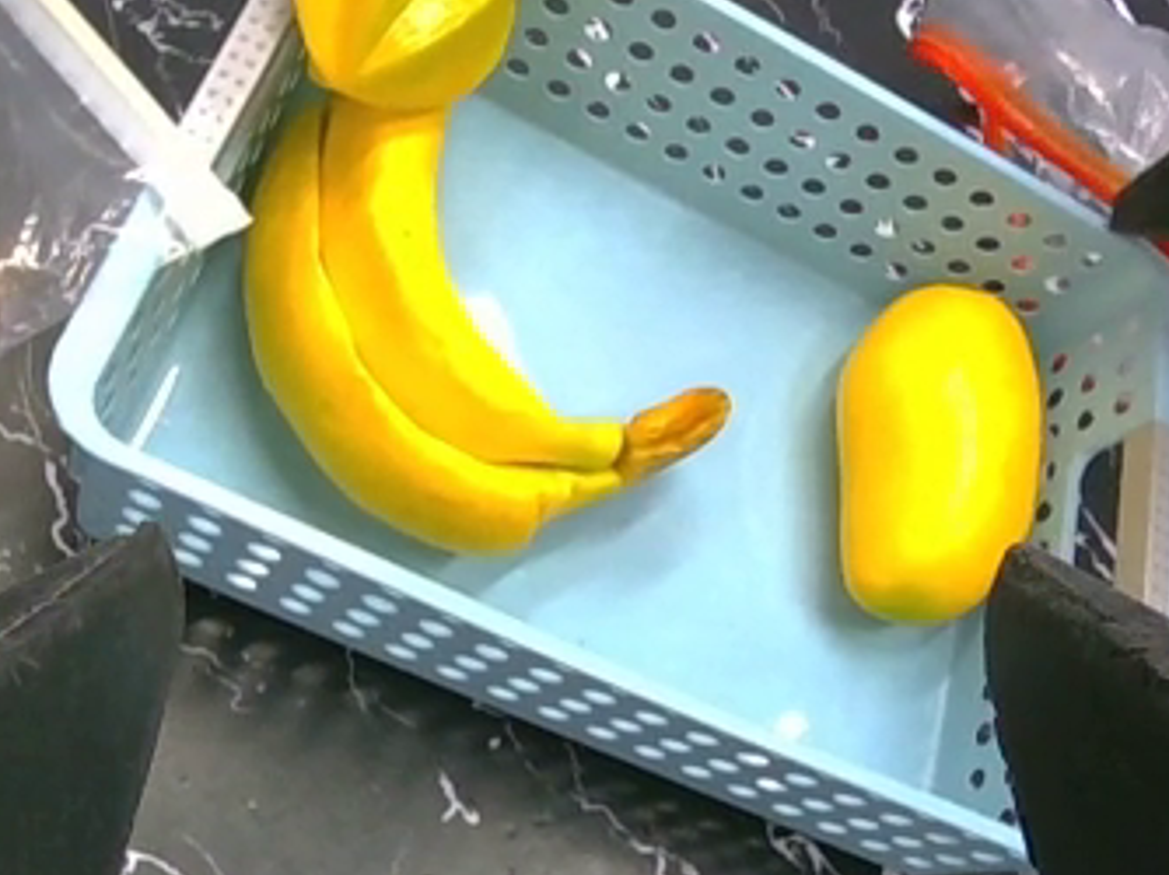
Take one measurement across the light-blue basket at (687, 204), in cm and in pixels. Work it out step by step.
Real size ≈ 21.8 cm
Opposite edges: (496, 708), (821, 57)
Size in pixels = √((821 − 496)² + (708 − 57)²) = 728 px
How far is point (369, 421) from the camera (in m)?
0.35
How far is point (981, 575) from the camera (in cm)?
41.7
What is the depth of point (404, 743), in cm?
36.8
